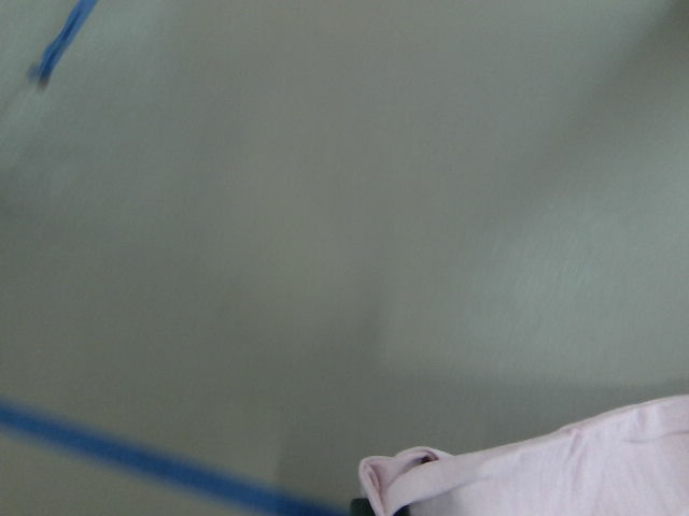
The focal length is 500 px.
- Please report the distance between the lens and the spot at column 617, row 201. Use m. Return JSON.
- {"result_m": 0.264}
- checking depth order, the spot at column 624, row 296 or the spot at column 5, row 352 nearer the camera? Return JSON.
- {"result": "spot at column 5, row 352"}
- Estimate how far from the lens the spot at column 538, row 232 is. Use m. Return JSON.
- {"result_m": 0.253}
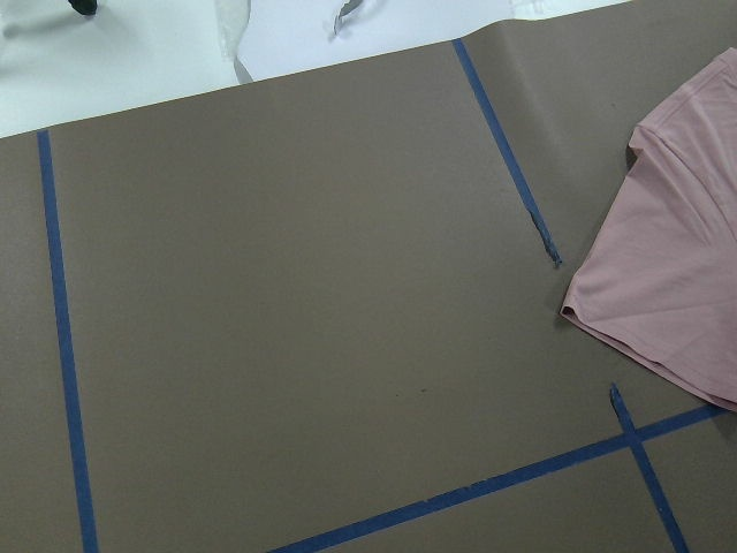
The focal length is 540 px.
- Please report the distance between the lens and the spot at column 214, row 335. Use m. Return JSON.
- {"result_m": 0.427}
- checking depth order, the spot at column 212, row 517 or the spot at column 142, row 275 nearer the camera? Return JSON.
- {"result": "spot at column 212, row 517"}
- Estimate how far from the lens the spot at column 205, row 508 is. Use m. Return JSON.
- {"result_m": 0.385}
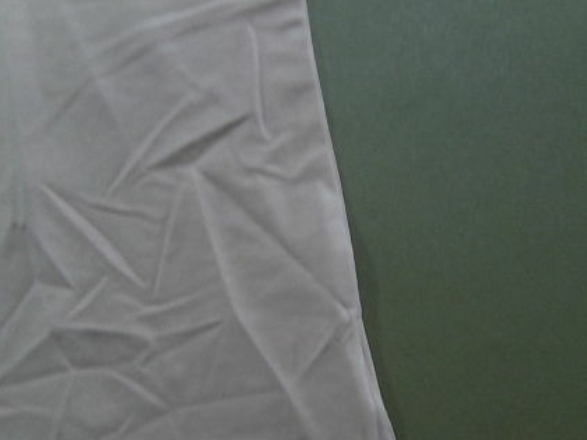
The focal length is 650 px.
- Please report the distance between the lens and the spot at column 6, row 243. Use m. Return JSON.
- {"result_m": 0.230}
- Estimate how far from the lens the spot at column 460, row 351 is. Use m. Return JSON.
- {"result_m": 0.209}
